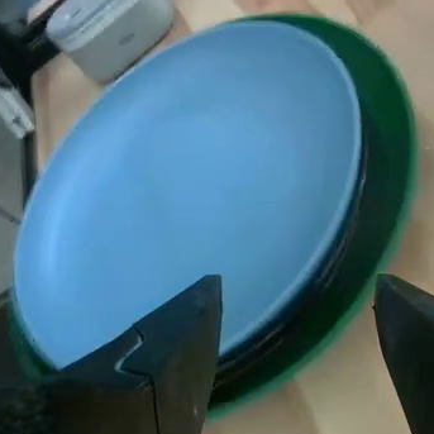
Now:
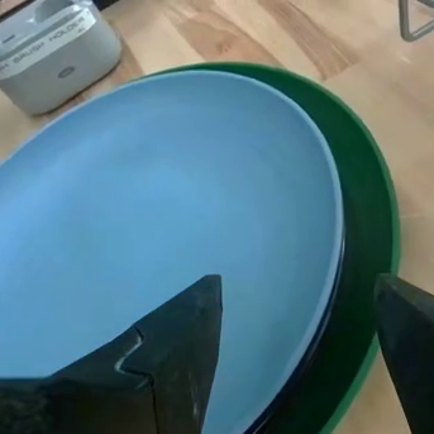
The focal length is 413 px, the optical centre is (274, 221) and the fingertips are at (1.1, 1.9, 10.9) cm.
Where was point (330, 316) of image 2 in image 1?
[348, 233]
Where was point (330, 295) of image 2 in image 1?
[343, 222]
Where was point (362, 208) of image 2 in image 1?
[388, 140]
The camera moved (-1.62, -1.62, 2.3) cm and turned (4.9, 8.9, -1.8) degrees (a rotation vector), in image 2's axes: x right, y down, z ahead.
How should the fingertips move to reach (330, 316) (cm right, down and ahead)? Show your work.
Same point in image 1: (348, 233)
Lens distortion: small
Without the rotation = (348, 233) rotated by (-4.9, -8.9, 1.8) degrees = (282, 269)
Disparity in x = 282 - 330 = -48 px
Pixels from centre = 282 - 274 = 8 px
Depth = (focal length × move right - pixels from centre × move ahead) / disparity = (413 × (-1.62) - 8 × 2.3) / (-48) = (-669.06 - 18.4) / (-48) = -687.46 / (-48) = 14.3 cm
Right of the camera = (x - centre x) × depth / focal length = (330 - 274) × 14.3 / 413 = 1.9 cm
Down from the camera = (y - centre y) × depth / focal length = (316 - 221) × 14.3 / 413 = 3.3 cm
From the fingertips = (right, down, depth) - fingertips = (1.9, 3.3, 14.3) - (1.1, 1.9, 10.9) = (0.8, 1.4, 3.4) cm
Between the fingers? no
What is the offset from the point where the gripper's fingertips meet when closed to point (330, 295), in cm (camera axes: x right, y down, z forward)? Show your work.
Same point in image 1: (343, 222)
Lens distortion: small
Without the rotation = (343, 222) rotated by (-4.9, -8.9, 1.8) degrees = (278, 258)
Disparity in x = 278 - 330 = -52 px
Pixels from centre = 278 - 274 = 4 px
Depth = (focal length × move right - pixels from centre × move ahead) / disparity = (413 × (-1.62) - 4 × 2.3) / (-52) = (-669.06 - 9.2) / (-52) = -678.26 / (-52) = 13.0 cm
Right of the camera = (x - centre x) × depth / focal length = (330 - 274) × 13.0 / 413 = 1.8 cm
Down from the camera = (y - centre y) × depth / focal length = (295 - 221) × 13.0 / 413 = 2.3 cm
From the fingertips = (right, down, depth) - fingertips = (1.8, 2.3, 13.0) - (1.1, 1.9, 10.9) = (0.7, 0.4, 2.1) cm
Between the fingers? no
